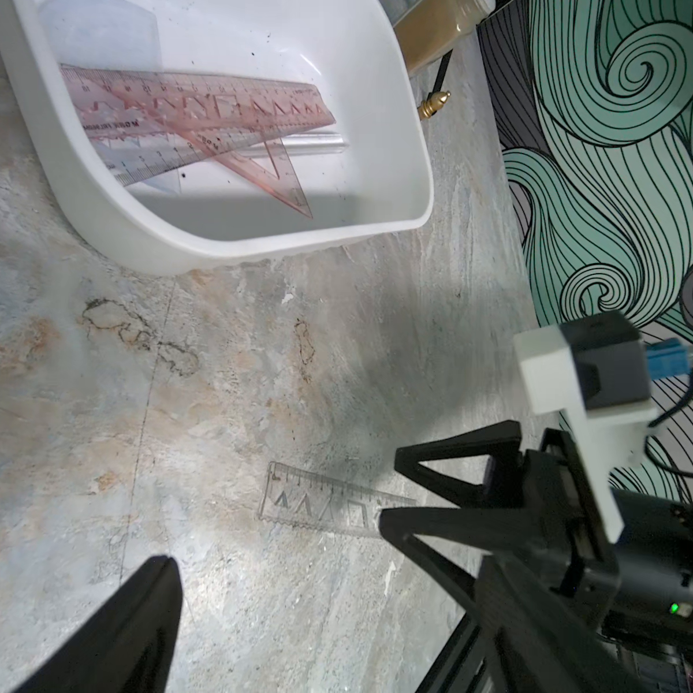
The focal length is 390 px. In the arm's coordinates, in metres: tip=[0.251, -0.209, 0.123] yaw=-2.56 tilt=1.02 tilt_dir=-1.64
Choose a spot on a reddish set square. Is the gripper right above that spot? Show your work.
Reddish set square: at (262, 170)
Spot straight below the gripper: (148, 527)
Gap right in the picture ≈ 0.040 m
Gap up in the picture ≈ 0.192 m
Picture right, in the arm's axes = (cos(yaw), sin(yaw)) = (cos(-2.56), sin(-2.56)) = (-0.836, -0.549)
Picture up, in the arm's axes = (-sin(yaw), cos(yaw)) = (0.549, -0.836)
Move = gap right × picture right + gap up × picture up = 0.040 × (-0.836, -0.549) + 0.192 × (0.549, -0.836) = (0.072, -0.182) m
Target = tip + move = (0.251, -0.209) + (0.072, -0.182) = (0.323, -0.391) m
Length of the move = √(0.072² + (-0.182)²) = 0.196 m
Lined up (within 0.02 m)? 0.196 ≥ 0.02, so no
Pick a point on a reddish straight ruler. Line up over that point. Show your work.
Reddish straight ruler: at (196, 102)
Spot straight below the gripper: (148, 527)
Gap right in the picture ≈ -0.007 m (measured parallel to the ground, though from here the point appears right of the landing spot)
Gap up in the picture ≈ 0.207 m
Picture right, in the arm's axes = (cos(yaw), sin(yaw)) = (cos(-2.56), sin(-2.56)) = (-0.836, -0.549)
Picture up, in the arm's axes = (-sin(yaw), cos(yaw)) = (0.549, -0.836)
Move = gap right × picture right + gap up × picture up = -0.007 × (-0.836, -0.549) + 0.207 × (0.549, -0.836) = (0.119, -0.169) m
Target = tip + move = (0.251, -0.209) + (0.119, -0.169) = (0.370, -0.378) m
Length of the move = √(0.119² + (-0.169)²) = 0.207 m
Already lined up (within 0.02 m)? 0.207 ≥ 0.02, so no
